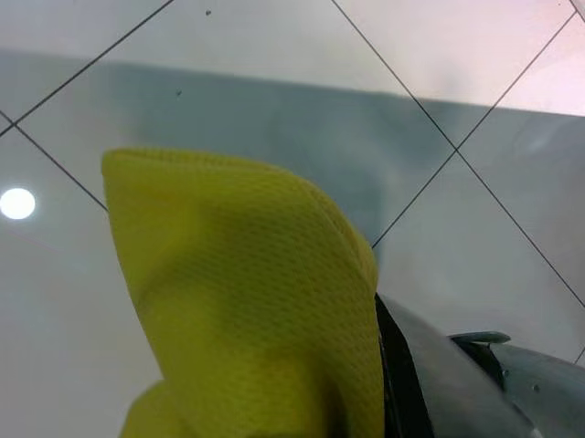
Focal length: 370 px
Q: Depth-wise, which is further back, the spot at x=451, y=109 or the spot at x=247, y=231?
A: the spot at x=451, y=109
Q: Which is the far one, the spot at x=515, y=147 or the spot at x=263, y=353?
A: the spot at x=515, y=147
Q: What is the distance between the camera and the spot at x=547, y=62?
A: 911 millimeters
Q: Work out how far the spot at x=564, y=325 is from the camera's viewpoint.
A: 929 millimeters
